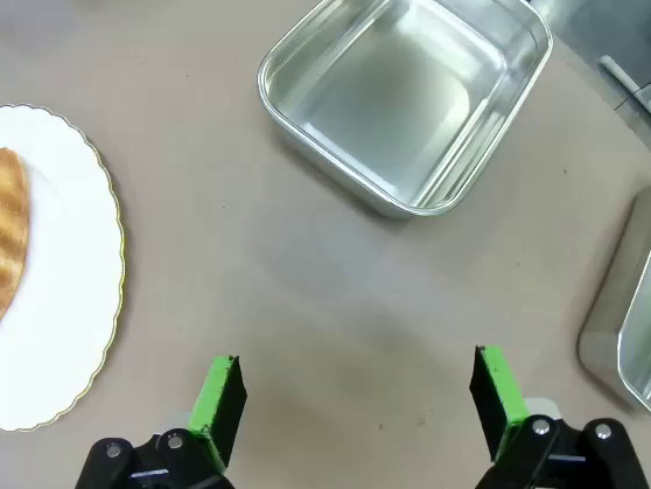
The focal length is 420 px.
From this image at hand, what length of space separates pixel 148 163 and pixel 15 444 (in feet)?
0.725

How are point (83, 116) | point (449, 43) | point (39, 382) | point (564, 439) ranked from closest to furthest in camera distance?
point (564, 439), point (39, 382), point (83, 116), point (449, 43)

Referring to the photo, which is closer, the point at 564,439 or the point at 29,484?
the point at 564,439

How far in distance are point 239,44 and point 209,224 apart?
12.8cm

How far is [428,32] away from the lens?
0.922 feet

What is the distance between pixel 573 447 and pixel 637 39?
2.192 m

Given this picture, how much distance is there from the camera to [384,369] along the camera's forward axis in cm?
24.9

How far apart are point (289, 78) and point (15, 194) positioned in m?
0.192

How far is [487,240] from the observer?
0.875ft

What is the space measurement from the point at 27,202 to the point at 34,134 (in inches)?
1.87

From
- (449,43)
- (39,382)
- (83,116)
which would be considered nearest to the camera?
(39,382)

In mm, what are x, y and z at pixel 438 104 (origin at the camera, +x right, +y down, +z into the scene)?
(77, -97, 274)

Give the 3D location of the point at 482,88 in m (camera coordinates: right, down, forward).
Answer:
(0.113, -0.114, 0.278)

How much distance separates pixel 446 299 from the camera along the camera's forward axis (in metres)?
0.259

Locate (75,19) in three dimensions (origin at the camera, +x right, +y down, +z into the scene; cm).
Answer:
(-19.8, -17.7, 25.8)

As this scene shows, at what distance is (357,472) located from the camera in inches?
9.39

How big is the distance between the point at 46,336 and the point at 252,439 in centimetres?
14.4

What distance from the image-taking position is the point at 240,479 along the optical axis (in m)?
0.231

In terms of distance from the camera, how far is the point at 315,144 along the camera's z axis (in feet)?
0.692

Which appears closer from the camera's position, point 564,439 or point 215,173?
point 564,439

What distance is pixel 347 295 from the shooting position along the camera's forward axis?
0.253 meters

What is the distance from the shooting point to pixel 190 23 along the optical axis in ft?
0.874

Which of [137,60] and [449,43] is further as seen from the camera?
[449,43]
